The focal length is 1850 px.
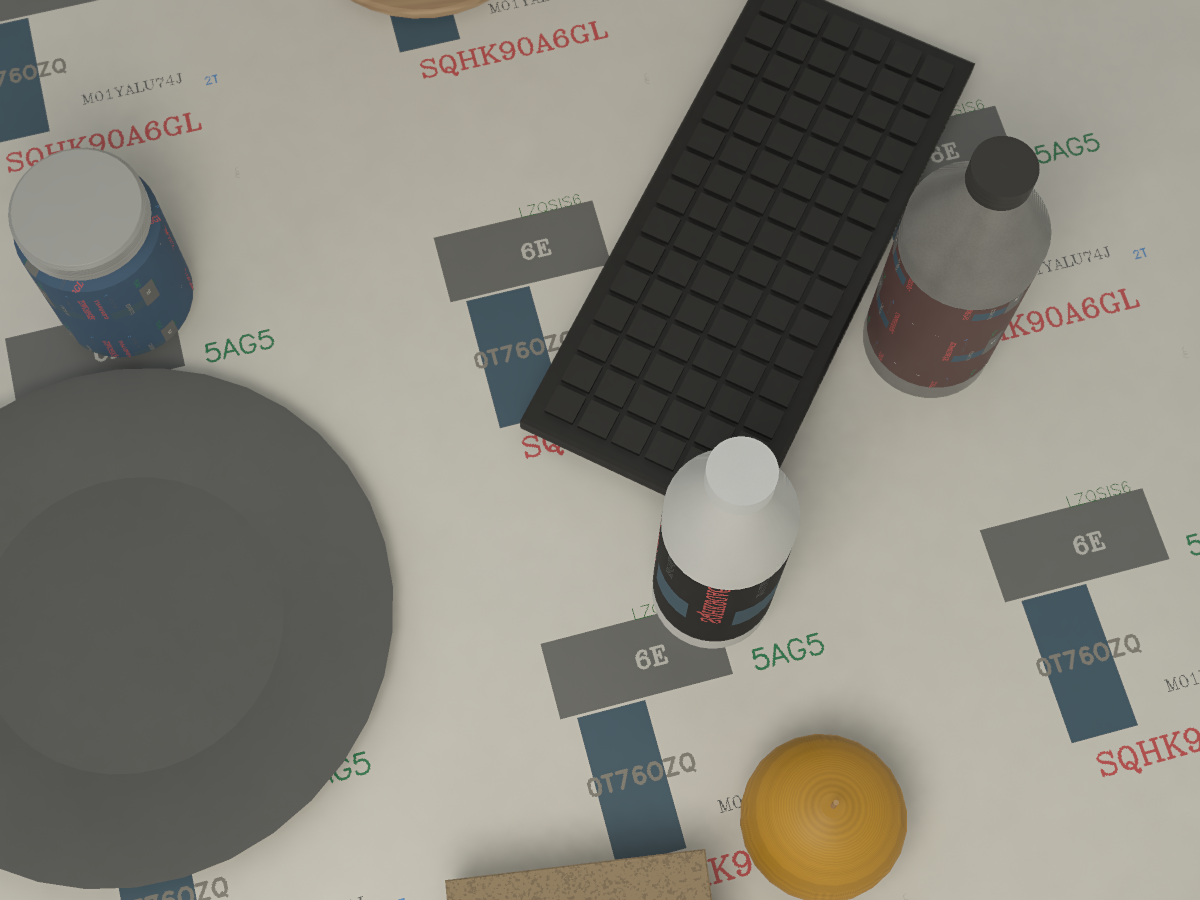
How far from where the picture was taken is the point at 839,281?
0.972m

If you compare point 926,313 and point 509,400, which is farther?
point 509,400

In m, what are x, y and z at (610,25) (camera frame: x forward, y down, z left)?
(1.042, -0.240, -0.006)

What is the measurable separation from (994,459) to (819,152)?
19.1 centimetres

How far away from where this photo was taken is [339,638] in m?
0.910

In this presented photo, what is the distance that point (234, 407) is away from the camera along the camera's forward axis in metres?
0.948

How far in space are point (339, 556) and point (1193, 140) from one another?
0.521 m

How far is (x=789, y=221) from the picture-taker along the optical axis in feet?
3.227

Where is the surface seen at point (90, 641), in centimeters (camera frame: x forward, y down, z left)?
(91.6, 9.5, 25.3)

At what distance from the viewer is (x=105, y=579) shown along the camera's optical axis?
0.927 m

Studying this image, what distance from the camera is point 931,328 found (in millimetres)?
890

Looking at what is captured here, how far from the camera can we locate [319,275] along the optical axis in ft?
3.243

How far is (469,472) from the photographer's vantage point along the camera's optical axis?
37.49 inches

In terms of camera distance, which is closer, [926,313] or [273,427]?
[926,313]

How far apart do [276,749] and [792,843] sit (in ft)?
0.831

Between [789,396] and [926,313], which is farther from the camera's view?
[789,396]

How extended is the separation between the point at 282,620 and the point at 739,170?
340 mm
